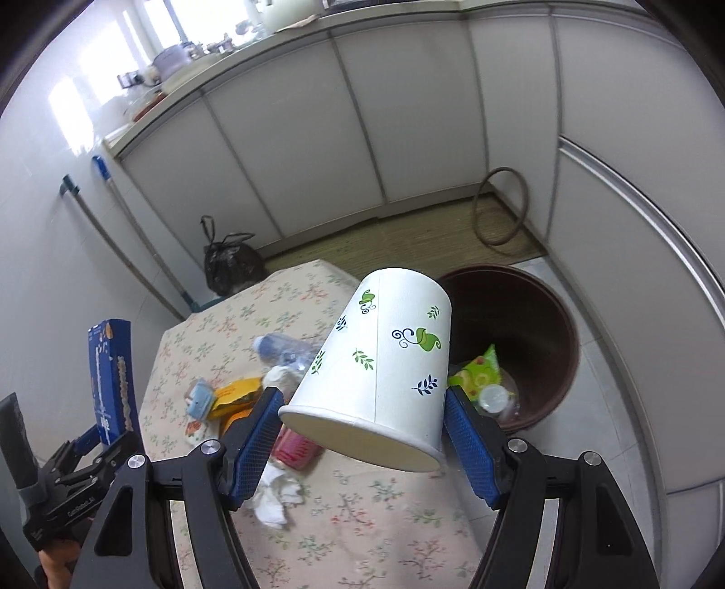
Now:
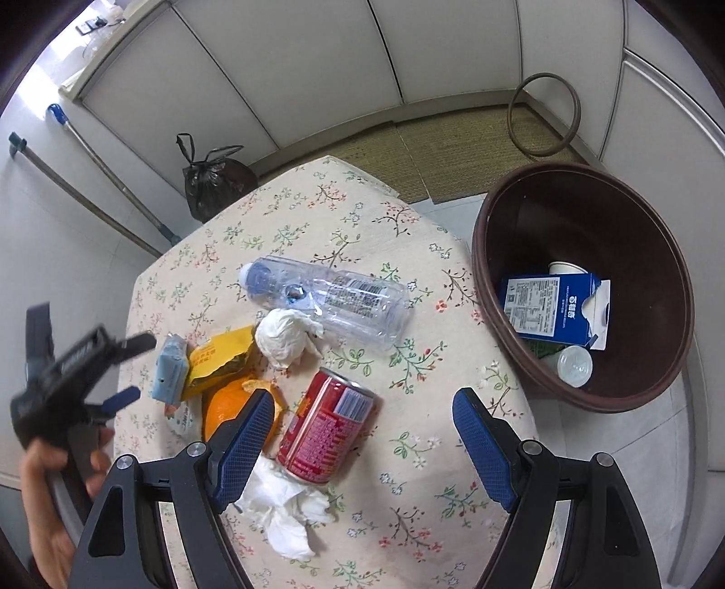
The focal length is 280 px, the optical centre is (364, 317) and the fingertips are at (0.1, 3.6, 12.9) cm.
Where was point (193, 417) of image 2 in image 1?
[211, 434]
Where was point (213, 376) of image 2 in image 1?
[232, 405]
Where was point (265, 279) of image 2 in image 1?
[270, 348]
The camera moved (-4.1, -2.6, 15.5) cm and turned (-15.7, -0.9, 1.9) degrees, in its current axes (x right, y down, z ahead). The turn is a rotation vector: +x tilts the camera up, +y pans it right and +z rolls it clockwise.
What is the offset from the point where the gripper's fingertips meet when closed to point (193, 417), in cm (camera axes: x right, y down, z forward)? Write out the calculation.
In image 1: (211, 434)
Lens distortion: too large to triangulate
Estimated depth: about 26.2 cm
Right of the camera: about -19.5 cm
Down from the camera: about 11.4 cm
Offset = (right, down, depth) - fingertips = (-19.5, 11.4, 26.2) - (0.1, 3.6, 12.9) = (-19.6, 7.8, 13.3) cm
Between the fingers? no
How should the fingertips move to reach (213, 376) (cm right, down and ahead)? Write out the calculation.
In image 1: (232, 405)
Lens distortion: too large to triangulate
Estimated depth: about 23.7 cm
Right of the camera: about -14.5 cm
Down from the camera: about 5.6 cm
Offset = (right, down, depth) - fingertips = (-14.5, 5.6, 23.7) - (0.1, 3.6, 12.9) = (-14.6, 2.0, 10.8) cm
Between the fingers? no
